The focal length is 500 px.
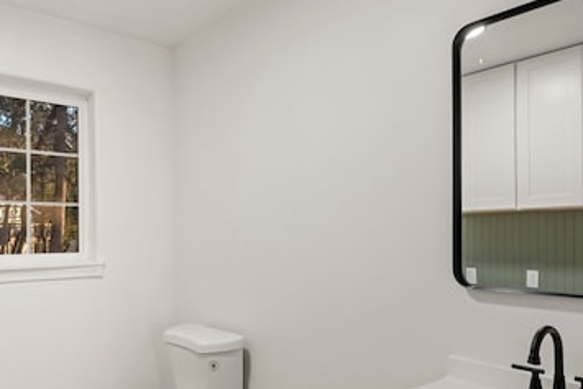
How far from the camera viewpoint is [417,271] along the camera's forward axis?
5.56 feet

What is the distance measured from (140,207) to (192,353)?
90 centimetres

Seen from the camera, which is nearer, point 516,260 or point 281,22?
point 516,260

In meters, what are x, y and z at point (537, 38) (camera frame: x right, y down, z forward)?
(0.65, -0.41, 1.48)

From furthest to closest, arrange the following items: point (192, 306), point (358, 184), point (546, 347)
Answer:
point (192, 306)
point (358, 184)
point (546, 347)

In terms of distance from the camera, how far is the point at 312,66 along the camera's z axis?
208 cm

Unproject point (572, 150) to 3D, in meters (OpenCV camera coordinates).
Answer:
(0.71, -0.11, 1.40)

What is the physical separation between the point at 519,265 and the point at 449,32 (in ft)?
2.45

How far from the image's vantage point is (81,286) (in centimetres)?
244

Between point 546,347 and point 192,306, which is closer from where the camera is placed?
point 546,347

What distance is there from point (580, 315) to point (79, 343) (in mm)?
2138

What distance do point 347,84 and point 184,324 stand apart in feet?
5.12

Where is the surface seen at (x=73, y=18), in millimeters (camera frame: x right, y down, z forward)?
(-1096, -872, 2477)

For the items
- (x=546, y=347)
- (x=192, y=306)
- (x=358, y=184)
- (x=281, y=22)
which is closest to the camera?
(x=546, y=347)

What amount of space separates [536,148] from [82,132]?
7.00 feet

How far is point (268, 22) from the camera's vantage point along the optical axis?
2297 millimetres

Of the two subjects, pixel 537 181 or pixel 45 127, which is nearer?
pixel 537 181

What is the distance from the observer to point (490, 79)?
61.6 inches

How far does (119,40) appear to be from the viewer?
268cm

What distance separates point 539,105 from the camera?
1470mm

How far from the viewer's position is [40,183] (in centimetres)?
249

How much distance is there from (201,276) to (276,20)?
4.29 ft

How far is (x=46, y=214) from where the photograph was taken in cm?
250
